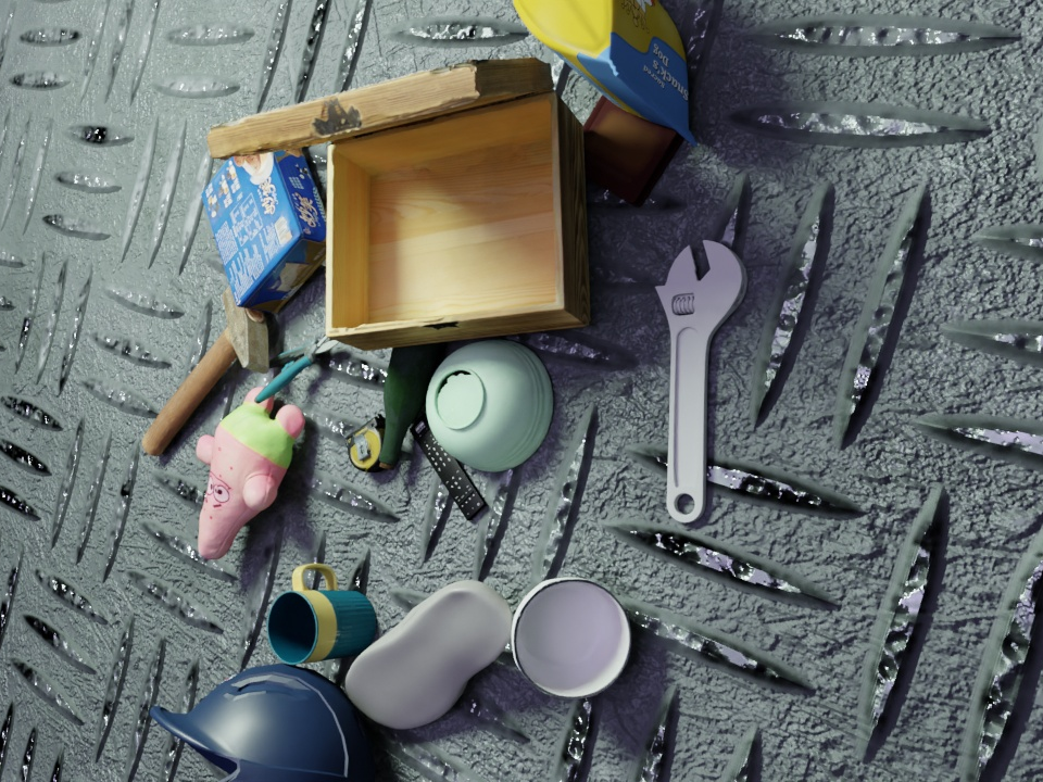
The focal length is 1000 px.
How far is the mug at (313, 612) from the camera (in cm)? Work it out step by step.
Edge pixels: (267, 618), (377, 618)
Physical span across the line of sight ≈ 13.0 cm
Span in the image = 377 - 267 = 110 px
Depth = focal length × physical span / span in the image = 1000 × 13.0 / 110 = 118.2 cm
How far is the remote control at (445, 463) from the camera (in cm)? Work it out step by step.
Edge pixels: (417, 421), (479, 516)
Physical span across the line of sight ≈ 13.1 cm
Span in the image = √((479 - 417)² + (516 - 421)²) = 113 px
Depth = focal length × physical span / span in the image = 1000 × 13.1 / 113 = 115.9 cm
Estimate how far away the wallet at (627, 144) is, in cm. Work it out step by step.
Edge pixels: (583, 124), (667, 166)
Physical span across the line of sight ≈ 9.9 cm
Span in the image = √((667 - 583)² + (166 - 124)²) = 94 px
Depth = focal length × physical span / span in the image = 1000 × 9.9 / 94 = 105.3 cm
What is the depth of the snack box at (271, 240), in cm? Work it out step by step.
Edge pixels: (266, 152), (265, 311)
Physical span across the line of sight ≈ 21.5 cm
Span in the image = √((266 - 265)² + (311 - 152)²) = 159 px
Depth = focal length × physical span / span in the image = 1000 × 21.5 / 159 = 135.2 cm
